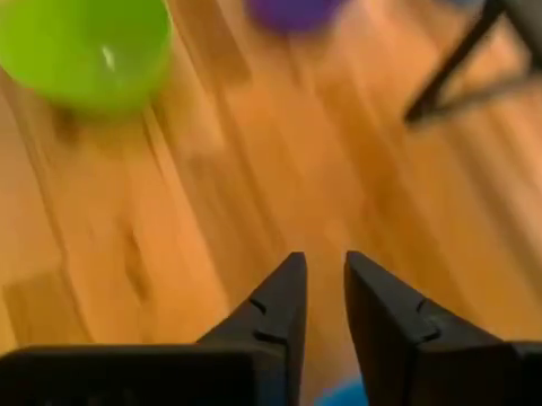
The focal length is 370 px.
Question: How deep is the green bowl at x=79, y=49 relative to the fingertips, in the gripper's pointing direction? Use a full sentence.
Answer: The approach-axis offset between the TCP and the green bowl at x=79, y=49 is 22.5 centimeters.

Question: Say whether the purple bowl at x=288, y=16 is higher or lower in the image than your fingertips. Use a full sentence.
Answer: The purple bowl at x=288, y=16 is higher in the image.

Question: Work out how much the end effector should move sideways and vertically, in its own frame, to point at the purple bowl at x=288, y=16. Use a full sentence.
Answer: To line the gripper up with the purple bowl at x=288, y=16 in its own frame, it should move 1.5 centimeters to the left and 9.6 centimeters up.

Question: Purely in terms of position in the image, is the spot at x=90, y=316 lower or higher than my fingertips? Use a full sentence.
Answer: The spot at x=90, y=316 is lower in the image.

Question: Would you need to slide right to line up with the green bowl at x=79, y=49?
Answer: no

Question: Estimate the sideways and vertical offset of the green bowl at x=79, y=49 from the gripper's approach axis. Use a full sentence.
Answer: Aligning the claw with the green bowl at x=79, y=49 in the tool frame takes 18.7 centimeters to the left and 7.0 centimeters up.

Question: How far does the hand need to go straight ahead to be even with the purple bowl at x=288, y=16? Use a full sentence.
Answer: The approach depth from the fingertips to the purple bowl at x=288, y=16 is about 25.0 centimeters.

